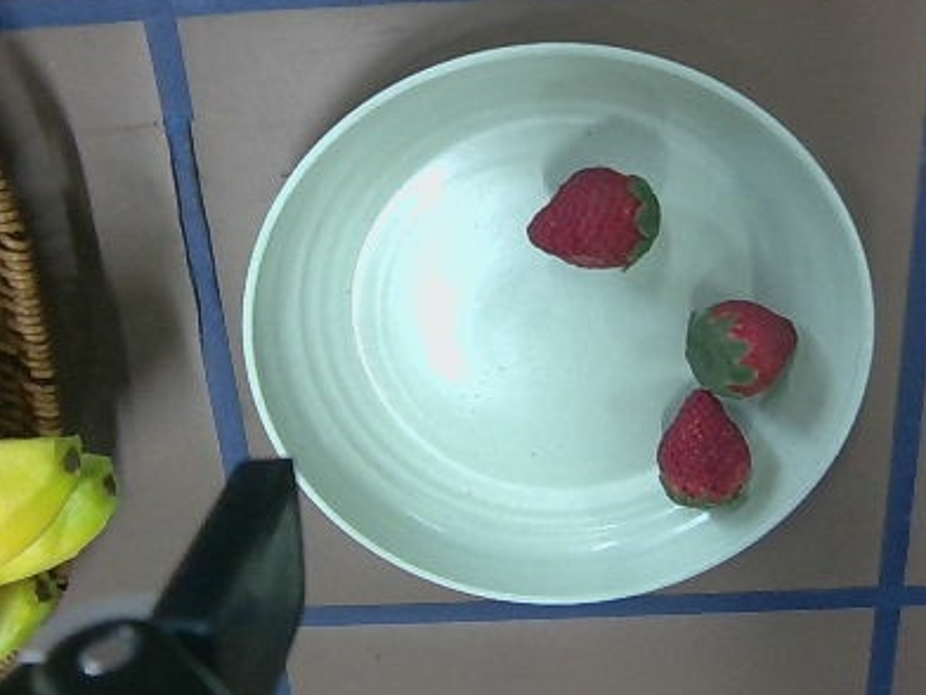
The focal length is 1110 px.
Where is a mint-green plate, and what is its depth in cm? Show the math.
Position in the image: (466, 391)
Opposite edges: (244, 322), (872, 322)
Apparent span = 872 - 244 = 628 px
True span ≈ 19.6 cm
Depth = focal length · true span / apparent span = 1110 · 19.6 / 628 = 34.6 cm
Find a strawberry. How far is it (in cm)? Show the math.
Position in the image: (596, 223)
Opposite edges: (554, 195), (649, 243)
Apparent span = √((649 - 554)² + (243 - 195)²) = 106 px
True span ≈ 3.1 cm
Depth = focal length · true span / apparent span = 1110 · 3.1 / 106 = 32.5 cm
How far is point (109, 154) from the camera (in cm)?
34.8
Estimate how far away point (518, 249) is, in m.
0.35
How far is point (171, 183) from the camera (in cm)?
35.1
